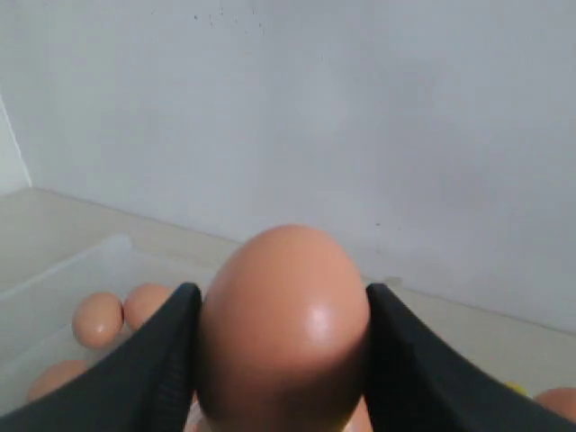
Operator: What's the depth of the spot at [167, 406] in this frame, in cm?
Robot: Looks like 9 cm.
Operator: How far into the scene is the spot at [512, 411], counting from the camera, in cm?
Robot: Roughly 6 cm.
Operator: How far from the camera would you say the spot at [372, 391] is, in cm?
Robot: It's roughly 11 cm from the lens.
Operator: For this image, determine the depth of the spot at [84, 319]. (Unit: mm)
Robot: The spot at [84, 319] sits about 385 mm away.
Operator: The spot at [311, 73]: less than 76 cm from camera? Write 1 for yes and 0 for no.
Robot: 1
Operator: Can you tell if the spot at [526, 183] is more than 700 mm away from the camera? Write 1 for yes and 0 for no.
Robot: 0
